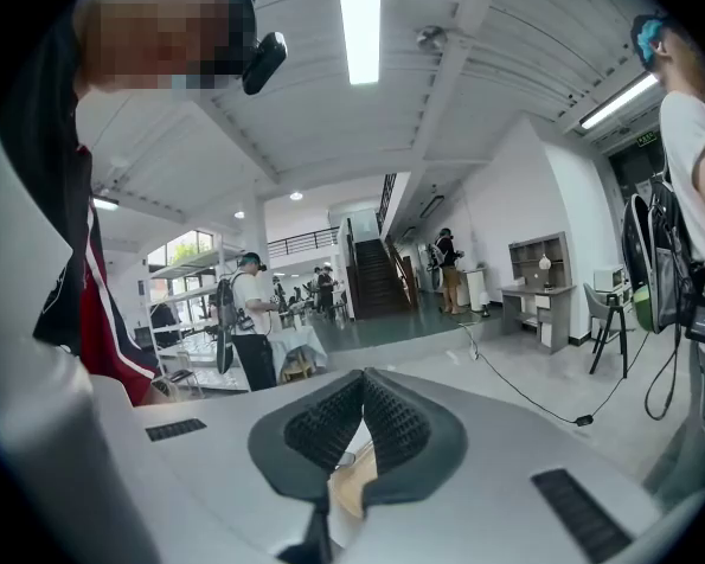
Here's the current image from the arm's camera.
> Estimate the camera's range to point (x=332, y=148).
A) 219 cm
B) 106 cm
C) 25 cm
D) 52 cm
A) 219 cm
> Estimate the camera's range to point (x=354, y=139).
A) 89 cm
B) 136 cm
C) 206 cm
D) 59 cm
C) 206 cm
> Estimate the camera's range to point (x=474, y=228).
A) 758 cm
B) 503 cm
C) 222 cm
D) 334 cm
D) 334 cm
